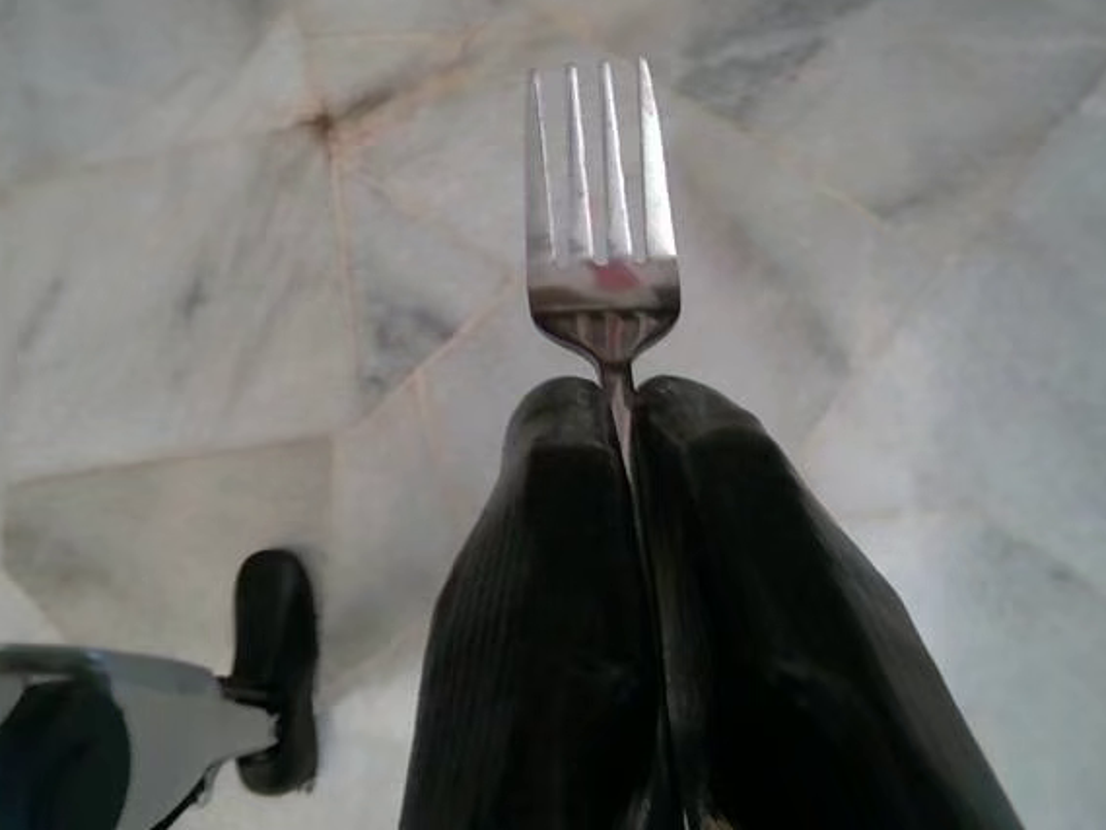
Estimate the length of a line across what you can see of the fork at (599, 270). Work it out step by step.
Real span ≈ 2.3 cm
Endpoints: (527, 272), (676, 268)
Apparent span = sqrt((676 - 527)^2 + (272 - 268)^2) = 149 px
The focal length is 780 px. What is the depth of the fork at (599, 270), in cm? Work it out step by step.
Depth = focal length * real span / apparent span = 780 * 2.3 / 149 = 12.0 cm
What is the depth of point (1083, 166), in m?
0.67
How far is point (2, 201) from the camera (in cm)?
86.9
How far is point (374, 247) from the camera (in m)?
0.76
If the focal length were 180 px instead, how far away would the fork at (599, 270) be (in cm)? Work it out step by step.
Depth = focal length * real span / apparent span = 180 * 2.3 / 149 = 2.8 cm
